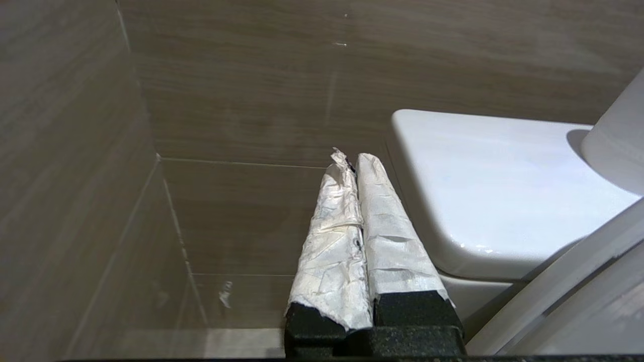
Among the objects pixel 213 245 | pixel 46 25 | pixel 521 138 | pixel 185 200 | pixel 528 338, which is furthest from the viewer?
pixel 213 245

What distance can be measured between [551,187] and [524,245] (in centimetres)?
8.3

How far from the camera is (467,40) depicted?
37.7 cm

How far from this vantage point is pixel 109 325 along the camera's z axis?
0.363 m

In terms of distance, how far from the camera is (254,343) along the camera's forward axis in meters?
0.870

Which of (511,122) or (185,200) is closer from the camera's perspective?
(511,122)

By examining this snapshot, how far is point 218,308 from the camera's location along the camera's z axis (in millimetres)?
779

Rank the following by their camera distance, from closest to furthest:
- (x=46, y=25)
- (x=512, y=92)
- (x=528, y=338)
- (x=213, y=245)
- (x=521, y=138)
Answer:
(x=528, y=338) < (x=46, y=25) < (x=521, y=138) < (x=512, y=92) < (x=213, y=245)

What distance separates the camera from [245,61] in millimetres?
364

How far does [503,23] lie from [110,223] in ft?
1.623

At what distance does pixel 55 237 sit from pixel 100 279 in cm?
9.6

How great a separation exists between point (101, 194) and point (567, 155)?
1.511 feet

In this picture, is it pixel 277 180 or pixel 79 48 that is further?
pixel 277 180

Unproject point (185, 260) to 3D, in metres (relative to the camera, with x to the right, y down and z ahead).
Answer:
(-0.261, 0.144, 0.630)

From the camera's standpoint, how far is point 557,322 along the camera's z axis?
177mm

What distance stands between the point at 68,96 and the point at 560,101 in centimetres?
57.9

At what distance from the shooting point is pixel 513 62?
1.325 ft

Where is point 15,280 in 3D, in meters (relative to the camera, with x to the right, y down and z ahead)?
(-0.207, 0.064, 0.221)

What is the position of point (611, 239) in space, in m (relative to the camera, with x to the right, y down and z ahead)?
(0.146, 0.027, 0.161)

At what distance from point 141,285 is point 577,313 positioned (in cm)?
48.2

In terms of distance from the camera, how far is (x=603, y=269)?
0.548 feet

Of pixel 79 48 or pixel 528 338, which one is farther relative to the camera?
pixel 79 48

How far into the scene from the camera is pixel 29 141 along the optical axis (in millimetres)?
228
